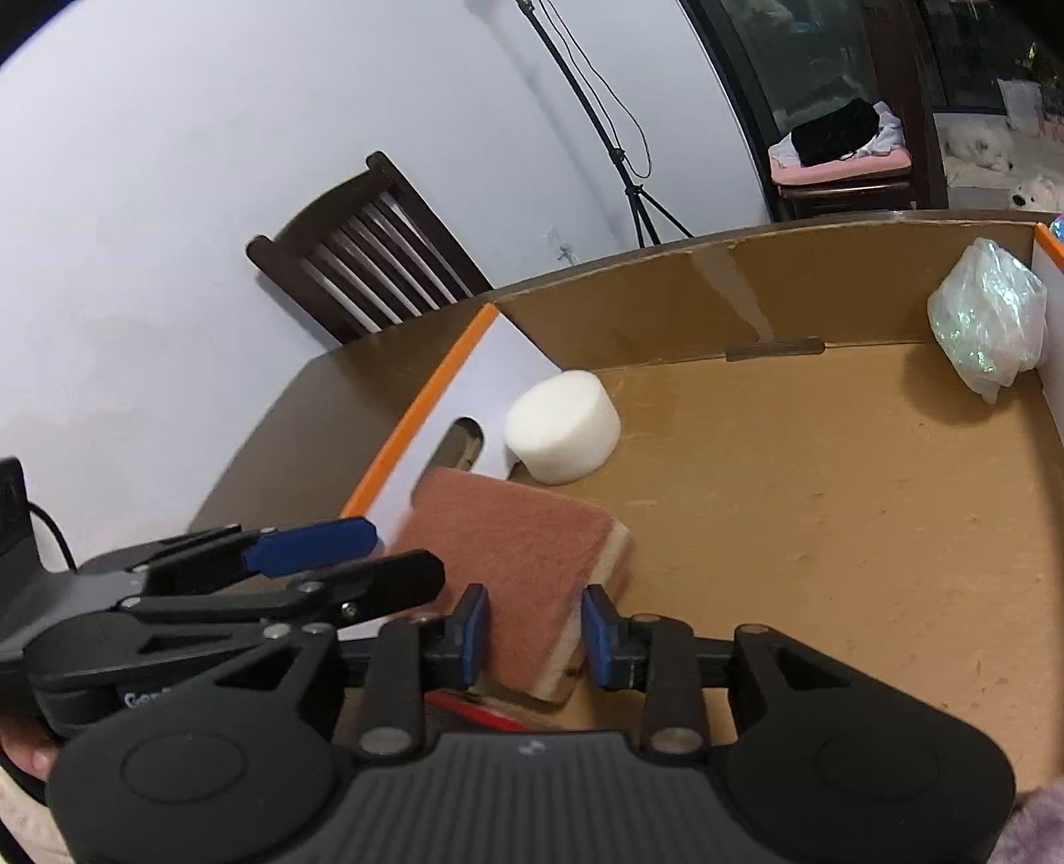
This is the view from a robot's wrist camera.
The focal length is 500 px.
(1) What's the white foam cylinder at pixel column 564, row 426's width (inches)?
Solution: 2.3 in
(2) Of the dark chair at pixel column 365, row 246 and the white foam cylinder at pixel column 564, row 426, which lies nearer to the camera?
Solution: the white foam cylinder
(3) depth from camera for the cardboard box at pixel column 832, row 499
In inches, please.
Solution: 6.9 in
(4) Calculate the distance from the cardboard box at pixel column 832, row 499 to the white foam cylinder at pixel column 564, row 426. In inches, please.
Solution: 5.1 in
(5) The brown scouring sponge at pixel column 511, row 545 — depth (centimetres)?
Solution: 18.8 cm
